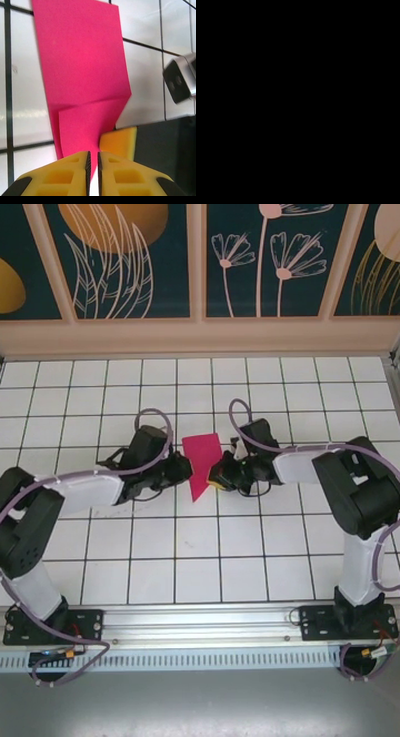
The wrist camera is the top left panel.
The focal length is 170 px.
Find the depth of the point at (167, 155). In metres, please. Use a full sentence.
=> From the lens, the point at (167, 155) is about 0.128 m away.
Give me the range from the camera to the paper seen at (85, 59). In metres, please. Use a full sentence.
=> Looking through the camera, the paper seen at (85, 59) is about 0.153 m away.
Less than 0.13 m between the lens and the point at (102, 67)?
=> No.
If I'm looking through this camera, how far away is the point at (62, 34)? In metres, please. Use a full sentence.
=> The point at (62, 34) appears at a camera distance of 0.140 m.
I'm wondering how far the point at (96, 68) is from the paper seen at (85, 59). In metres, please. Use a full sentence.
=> The real-world distance between the paper seen at (85, 59) and the point at (96, 68) is approximately 0.015 m.
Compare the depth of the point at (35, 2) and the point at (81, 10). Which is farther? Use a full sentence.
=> Comparing the point at (81, 10) and the point at (35, 2), the more distant object is the point at (81, 10).
